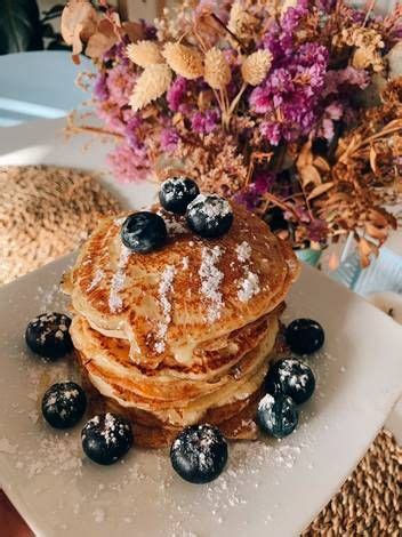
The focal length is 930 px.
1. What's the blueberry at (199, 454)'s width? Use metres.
0.018 metres
